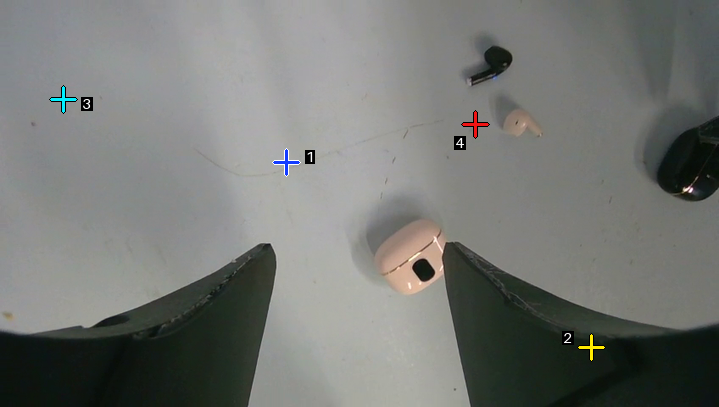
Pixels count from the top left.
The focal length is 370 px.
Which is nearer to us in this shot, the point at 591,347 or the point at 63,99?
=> the point at 591,347
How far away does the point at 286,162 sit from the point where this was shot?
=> 24.4 cm
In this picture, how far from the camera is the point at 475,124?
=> 25.6 cm
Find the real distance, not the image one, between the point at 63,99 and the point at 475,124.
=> 26.2 cm
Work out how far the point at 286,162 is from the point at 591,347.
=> 20.7 cm
